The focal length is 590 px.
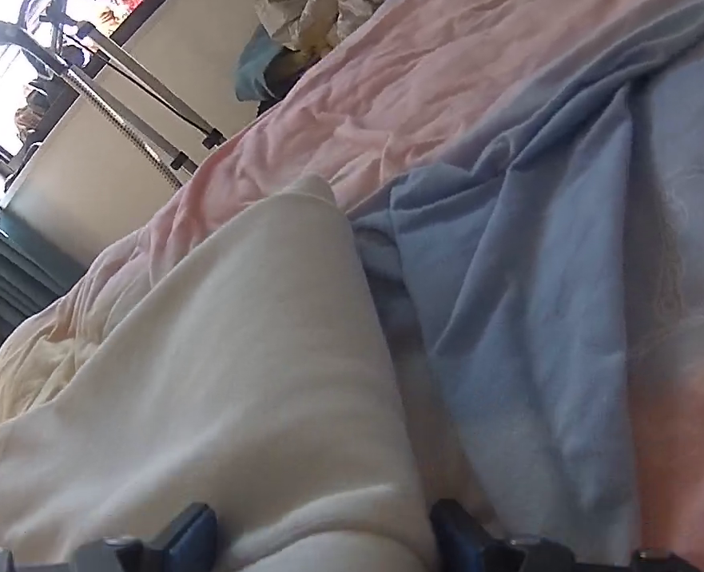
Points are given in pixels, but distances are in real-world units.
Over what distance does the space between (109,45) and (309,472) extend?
1341 millimetres

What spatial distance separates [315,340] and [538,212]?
0.097 meters

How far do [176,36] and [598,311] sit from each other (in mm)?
1686

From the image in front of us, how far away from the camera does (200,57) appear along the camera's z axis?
5.236ft

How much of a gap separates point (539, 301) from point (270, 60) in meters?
1.274

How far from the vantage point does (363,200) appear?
0.306 metres

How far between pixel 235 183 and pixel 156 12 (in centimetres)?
136.3

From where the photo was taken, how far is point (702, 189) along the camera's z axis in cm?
15.5

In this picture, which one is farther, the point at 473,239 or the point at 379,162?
the point at 379,162

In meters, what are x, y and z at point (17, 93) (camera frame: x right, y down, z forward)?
(-1.103, -0.691, 1.724)

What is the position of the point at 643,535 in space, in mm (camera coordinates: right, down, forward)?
(64, 51, 109)

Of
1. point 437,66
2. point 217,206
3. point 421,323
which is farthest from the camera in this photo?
point 217,206

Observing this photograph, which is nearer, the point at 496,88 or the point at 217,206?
the point at 496,88

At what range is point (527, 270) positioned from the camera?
0.190 meters

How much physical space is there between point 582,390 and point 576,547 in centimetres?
4.0

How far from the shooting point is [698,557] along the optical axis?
97 millimetres

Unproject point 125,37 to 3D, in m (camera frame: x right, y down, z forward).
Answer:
(-0.652, -0.758, 1.579)

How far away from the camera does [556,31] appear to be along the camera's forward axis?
1.002 feet

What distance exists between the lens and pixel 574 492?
0.124m

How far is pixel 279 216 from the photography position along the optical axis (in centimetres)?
22.5

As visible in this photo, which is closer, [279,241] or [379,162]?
[279,241]

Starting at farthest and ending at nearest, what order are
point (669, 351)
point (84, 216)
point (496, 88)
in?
point (84, 216) → point (496, 88) → point (669, 351)

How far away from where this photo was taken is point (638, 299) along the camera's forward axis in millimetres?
151
